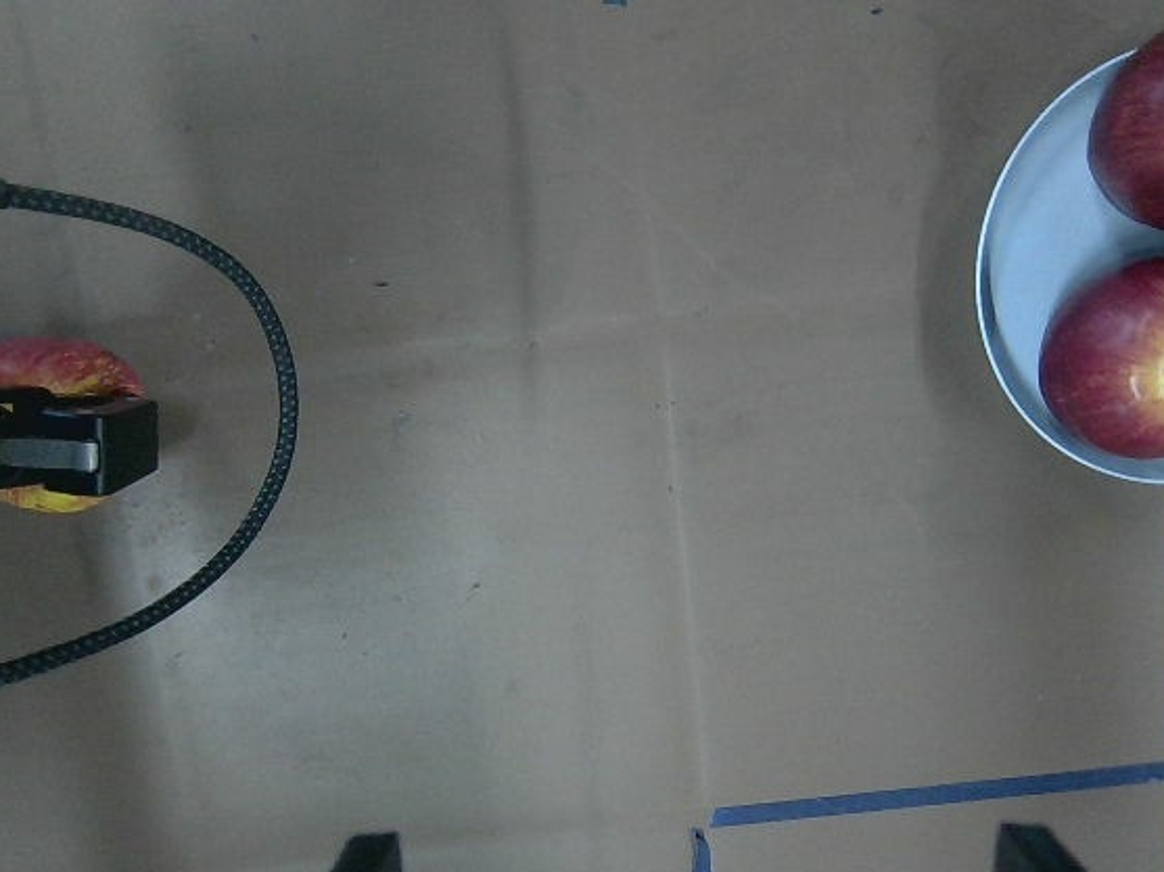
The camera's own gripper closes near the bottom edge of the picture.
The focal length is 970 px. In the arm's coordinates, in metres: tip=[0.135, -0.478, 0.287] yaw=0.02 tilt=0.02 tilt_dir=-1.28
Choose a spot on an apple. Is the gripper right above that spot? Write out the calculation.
Apple: pixel (1152, 360)
Where the gripper would land: (649, 554)
Error right in the picture ~ 0.189 m
Error up in the picture ~ 0.081 m
Picture right, in the arm's axes = (cos(yaw), sin(yaw)) = (cos(0.02), sin(0.02)) = (1.000, 0.020)
Picture up, in the arm's axes = (-sin(yaw), cos(yaw)) = (-0.020, 1.000)
Move = error right * picture right + error up * picture up = 0.189 * (1.000, 0.020) + 0.081 * (-0.020, 1.000) = (0.187, 0.085) m
Goal = tip + move = (0.135, -0.478) + (0.187, 0.085) = (0.322, -0.393) m
Distance to move = sqrt(0.187**2 + 0.085**2) = 0.205 m
Lined up (within 0.02 m)? 0.205 >= 0.02, so no
